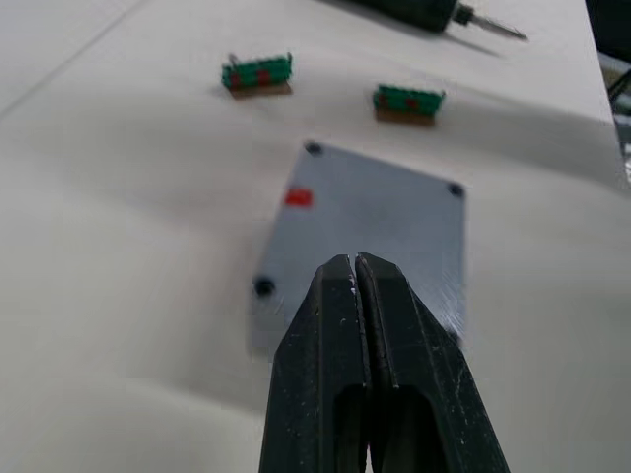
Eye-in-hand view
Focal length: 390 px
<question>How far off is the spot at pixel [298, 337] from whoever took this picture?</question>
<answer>~6.7cm</answer>
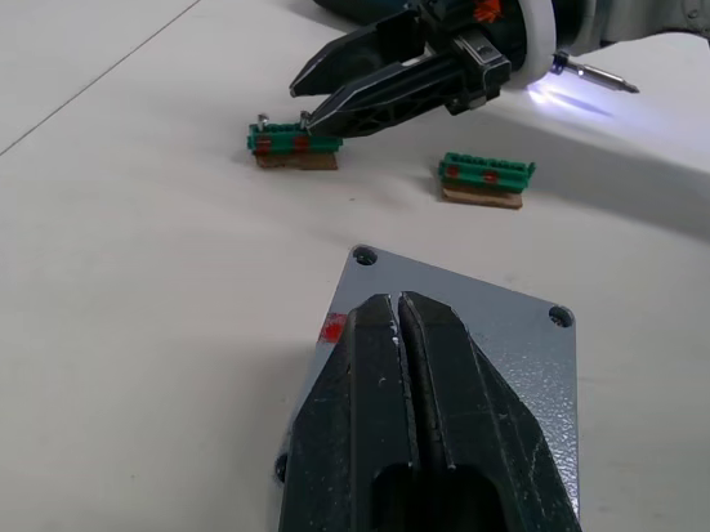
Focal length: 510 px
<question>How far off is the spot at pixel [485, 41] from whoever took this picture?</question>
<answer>~22.1cm</answer>
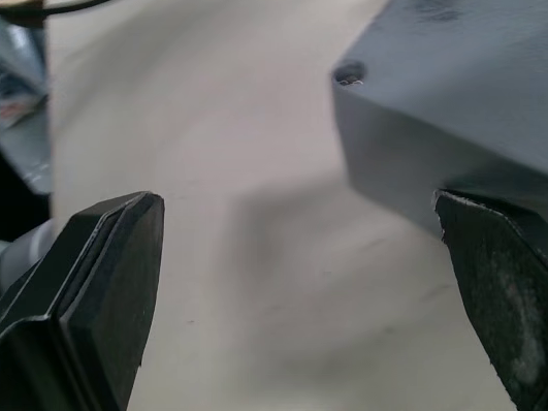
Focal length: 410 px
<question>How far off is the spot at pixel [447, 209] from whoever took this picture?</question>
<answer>~9.4cm</answer>
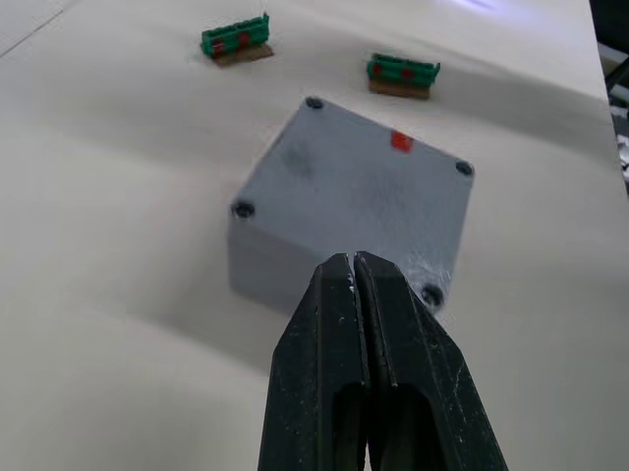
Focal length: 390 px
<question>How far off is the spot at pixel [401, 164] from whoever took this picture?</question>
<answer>~15.6cm</answer>
